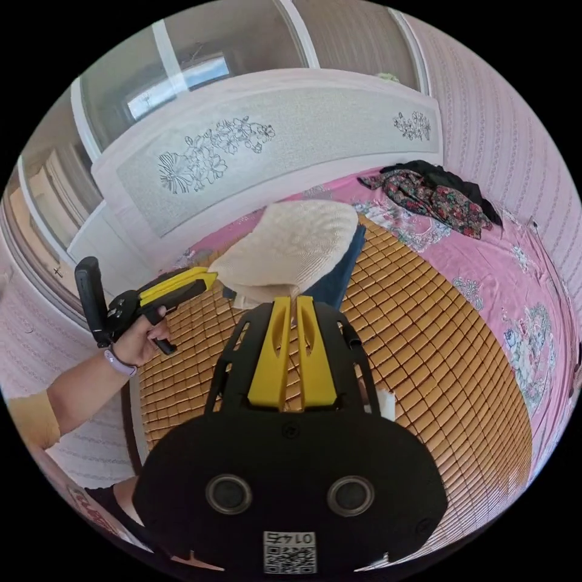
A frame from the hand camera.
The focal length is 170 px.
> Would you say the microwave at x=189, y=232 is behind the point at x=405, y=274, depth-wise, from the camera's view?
not in frame
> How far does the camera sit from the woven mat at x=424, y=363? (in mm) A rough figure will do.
about 219 millimetres
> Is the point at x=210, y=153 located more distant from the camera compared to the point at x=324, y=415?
yes
